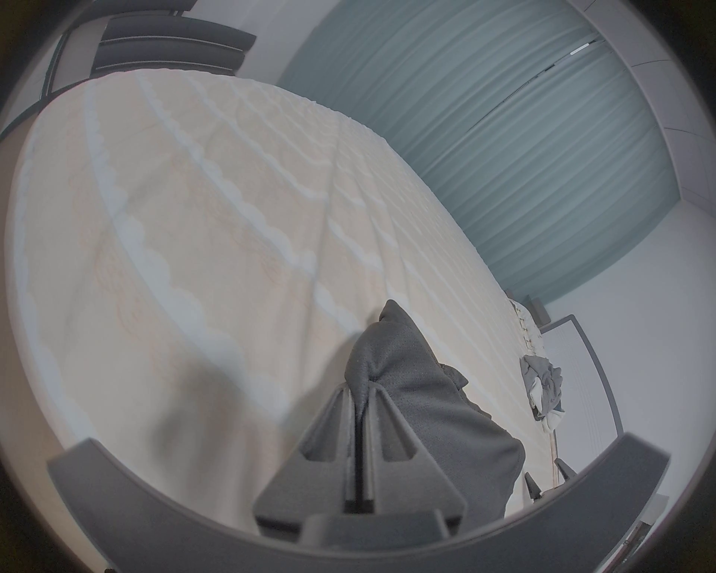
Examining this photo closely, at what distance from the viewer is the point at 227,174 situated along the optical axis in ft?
0.40

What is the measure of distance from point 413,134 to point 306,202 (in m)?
1.57

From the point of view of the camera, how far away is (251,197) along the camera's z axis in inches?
5.09

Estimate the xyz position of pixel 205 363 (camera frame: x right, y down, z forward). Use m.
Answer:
(-0.067, 0.034, 0.069)

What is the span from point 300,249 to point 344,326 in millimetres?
64

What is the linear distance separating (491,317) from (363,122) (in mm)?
1642

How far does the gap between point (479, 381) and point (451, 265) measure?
0.26 meters

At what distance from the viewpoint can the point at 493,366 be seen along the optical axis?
321mm

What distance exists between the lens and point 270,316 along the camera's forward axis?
0.10 m

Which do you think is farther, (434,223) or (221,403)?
(434,223)

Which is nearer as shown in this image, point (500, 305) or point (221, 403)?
point (221, 403)

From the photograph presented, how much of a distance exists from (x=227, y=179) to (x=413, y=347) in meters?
0.19

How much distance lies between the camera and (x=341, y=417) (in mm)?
66

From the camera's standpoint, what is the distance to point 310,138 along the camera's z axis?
25.9 centimetres

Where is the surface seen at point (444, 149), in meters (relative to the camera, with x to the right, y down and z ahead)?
(0.652, -1.025, 1.179)

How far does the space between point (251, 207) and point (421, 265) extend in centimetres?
24.2

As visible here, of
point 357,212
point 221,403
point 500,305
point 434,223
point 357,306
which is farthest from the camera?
point 500,305

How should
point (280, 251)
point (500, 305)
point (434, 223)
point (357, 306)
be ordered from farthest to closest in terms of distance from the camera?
1. point (500, 305)
2. point (434, 223)
3. point (357, 306)
4. point (280, 251)

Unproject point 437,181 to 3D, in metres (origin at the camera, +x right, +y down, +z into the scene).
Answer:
(0.626, -0.812, 1.325)

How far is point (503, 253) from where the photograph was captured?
1393mm

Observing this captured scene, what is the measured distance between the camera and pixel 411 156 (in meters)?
1.30

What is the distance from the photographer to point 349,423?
0.207ft
